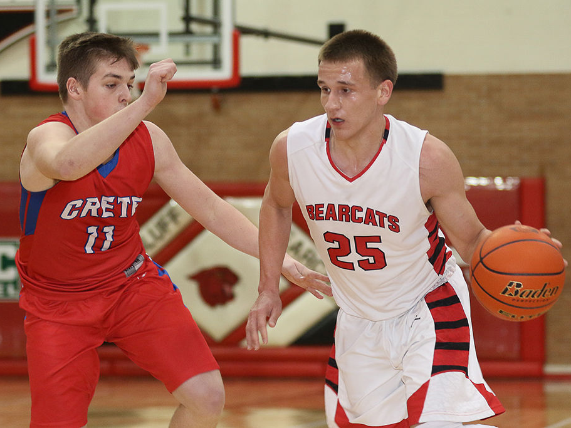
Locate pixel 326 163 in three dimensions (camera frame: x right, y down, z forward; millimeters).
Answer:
(169, -210, 6103)

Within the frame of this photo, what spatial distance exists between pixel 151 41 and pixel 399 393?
8470 mm

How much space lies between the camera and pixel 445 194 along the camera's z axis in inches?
227

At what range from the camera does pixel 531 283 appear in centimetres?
554

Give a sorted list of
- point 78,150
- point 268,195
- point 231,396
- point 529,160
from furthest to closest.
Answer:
point 529,160 > point 231,396 > point 268,195 > point 78,150

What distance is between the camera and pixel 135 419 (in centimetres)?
1055

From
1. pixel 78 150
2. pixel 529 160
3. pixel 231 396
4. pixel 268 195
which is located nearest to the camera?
pixel 78 150

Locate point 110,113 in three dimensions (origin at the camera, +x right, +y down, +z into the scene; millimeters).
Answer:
(-748, -427, 6276)

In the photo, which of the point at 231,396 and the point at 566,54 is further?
the point at 566,54

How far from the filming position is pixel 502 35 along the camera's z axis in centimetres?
1485

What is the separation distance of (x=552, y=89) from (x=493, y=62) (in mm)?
661

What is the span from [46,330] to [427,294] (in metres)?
1.57

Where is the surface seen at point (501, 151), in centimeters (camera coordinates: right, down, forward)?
(216, -62, 1471)

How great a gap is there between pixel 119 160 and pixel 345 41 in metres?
1.15

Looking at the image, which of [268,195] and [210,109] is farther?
[210,109]

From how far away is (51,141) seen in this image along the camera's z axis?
581 centimetres

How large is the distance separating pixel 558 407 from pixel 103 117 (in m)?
6.13

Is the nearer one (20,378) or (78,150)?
(78,150)

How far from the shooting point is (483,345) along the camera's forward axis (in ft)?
44.3

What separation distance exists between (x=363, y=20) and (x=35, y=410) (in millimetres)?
9844

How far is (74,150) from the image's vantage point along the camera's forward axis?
216 inches

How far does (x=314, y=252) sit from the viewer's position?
535 inches

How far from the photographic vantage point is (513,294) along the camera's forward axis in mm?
5588
